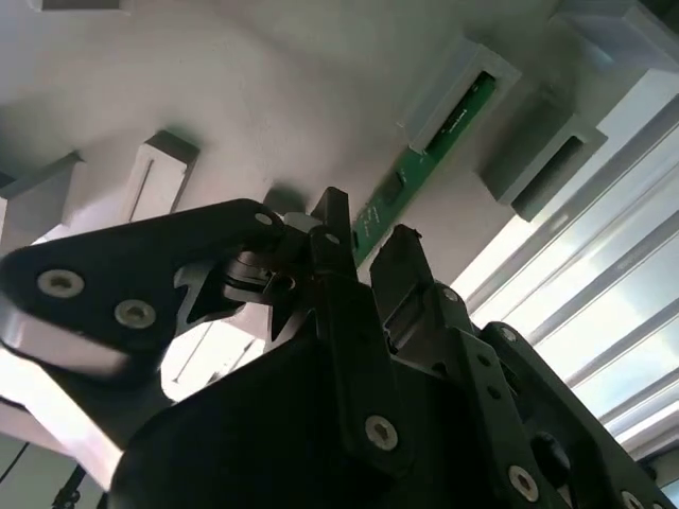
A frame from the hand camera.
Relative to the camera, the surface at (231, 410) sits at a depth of 6.5 centimeters.
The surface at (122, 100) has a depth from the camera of 15.0 centimeters.
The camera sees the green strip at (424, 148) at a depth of 13.9 centimeters.
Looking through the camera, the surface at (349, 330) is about 8.4 centimeters away.
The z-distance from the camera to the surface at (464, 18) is 13.3 centimeters.
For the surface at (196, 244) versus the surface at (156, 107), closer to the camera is the surface at (196, 244).
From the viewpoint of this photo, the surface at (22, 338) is 6.3 centimeters away.
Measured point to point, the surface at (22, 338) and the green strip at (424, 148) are 11.7 centimeters apart.
